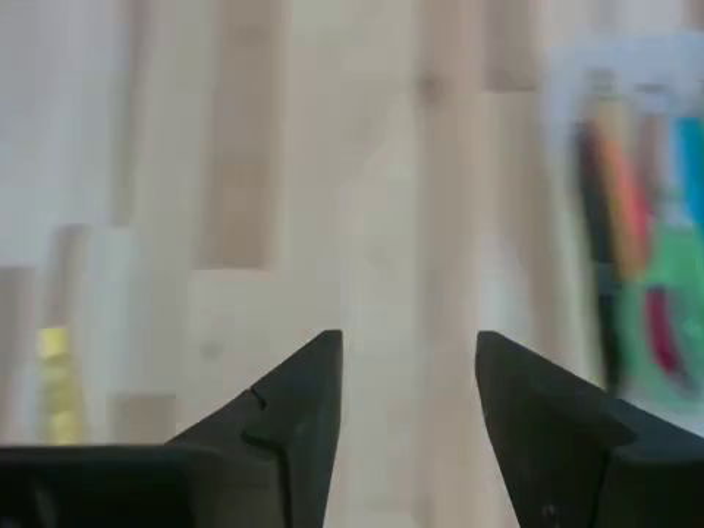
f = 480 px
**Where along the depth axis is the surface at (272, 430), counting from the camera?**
6.3 cm

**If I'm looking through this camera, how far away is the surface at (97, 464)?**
3.6 cm

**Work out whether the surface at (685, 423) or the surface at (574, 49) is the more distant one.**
The surface at (574, 49)

